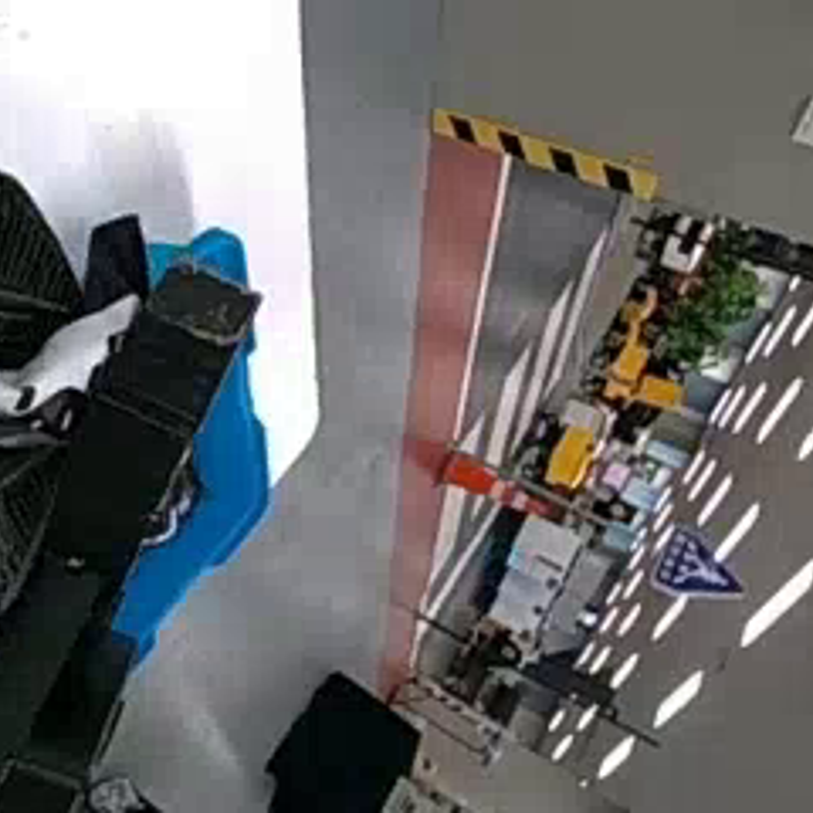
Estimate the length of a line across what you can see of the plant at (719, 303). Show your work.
Actual size ≈ 69.6 cm
Opposite edges: (695, 289), (742, 317)
Apparent size = sqrt((742 - 695)^2 + (317 - 289)^2) = 55 px
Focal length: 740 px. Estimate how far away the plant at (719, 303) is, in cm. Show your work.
Distance from the camera = focal length * actual size / apparent size = 740 * 69.6 / 55 = 936.4 cm
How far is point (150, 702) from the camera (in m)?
2.781
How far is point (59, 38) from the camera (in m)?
0.380
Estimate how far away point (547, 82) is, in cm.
230.7
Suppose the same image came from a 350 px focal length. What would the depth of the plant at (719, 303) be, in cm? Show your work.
Distance from the camera = focal length * actual size / apparent size = 350 * 69.6 / 55 = 442.9 cm
